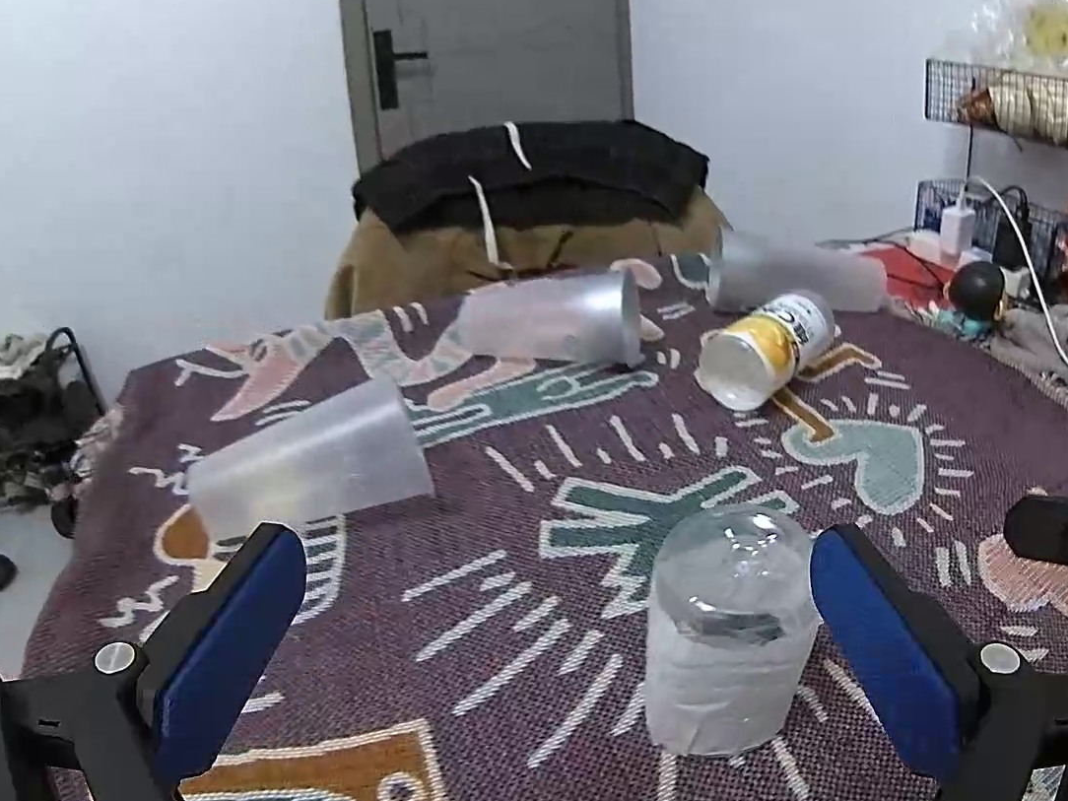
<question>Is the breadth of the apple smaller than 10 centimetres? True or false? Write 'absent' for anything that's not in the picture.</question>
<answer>absent</answer>
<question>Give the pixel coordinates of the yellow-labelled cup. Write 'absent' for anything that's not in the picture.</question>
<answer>(765, 345)</answer>
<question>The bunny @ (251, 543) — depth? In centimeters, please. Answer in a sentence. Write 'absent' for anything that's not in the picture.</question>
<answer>absent</answer>
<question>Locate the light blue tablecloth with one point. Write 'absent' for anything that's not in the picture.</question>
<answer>absent</answer>
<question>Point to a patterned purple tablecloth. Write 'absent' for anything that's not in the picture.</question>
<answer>(549, 502)</answer>
